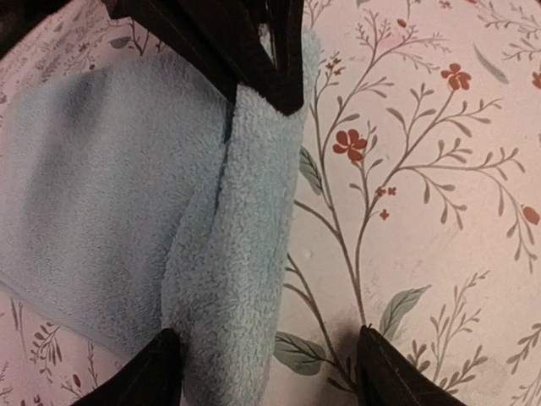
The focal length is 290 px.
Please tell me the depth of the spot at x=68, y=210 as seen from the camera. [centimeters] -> 13.9 centimeters
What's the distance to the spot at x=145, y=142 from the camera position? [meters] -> 0.136 meters
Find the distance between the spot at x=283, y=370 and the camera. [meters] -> 0.098 meters
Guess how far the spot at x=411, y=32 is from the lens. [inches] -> 5.2 inches
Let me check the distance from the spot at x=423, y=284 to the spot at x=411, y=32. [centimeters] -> 13.6 centimeters
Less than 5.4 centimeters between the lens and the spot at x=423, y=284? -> no
